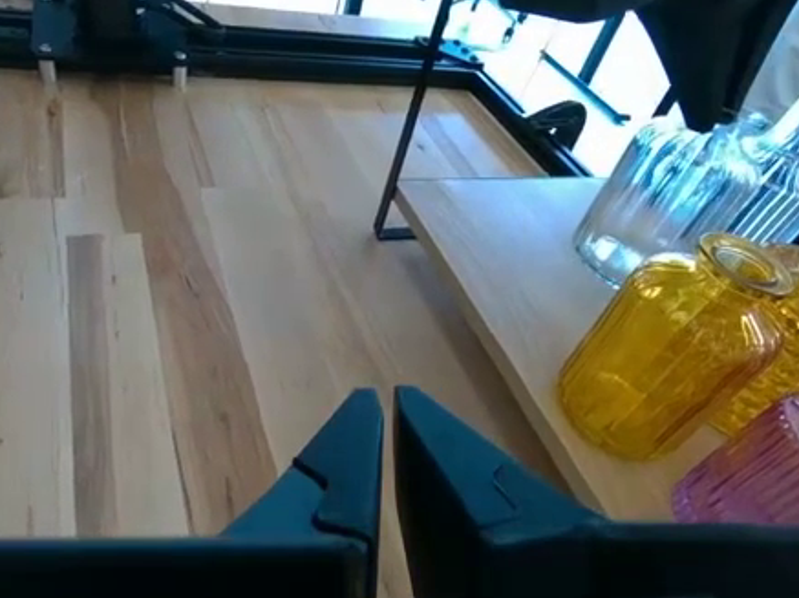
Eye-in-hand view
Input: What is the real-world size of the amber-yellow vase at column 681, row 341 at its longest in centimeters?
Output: It's 10.3cm long.
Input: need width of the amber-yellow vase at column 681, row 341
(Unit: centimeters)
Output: About 5.8cm across.
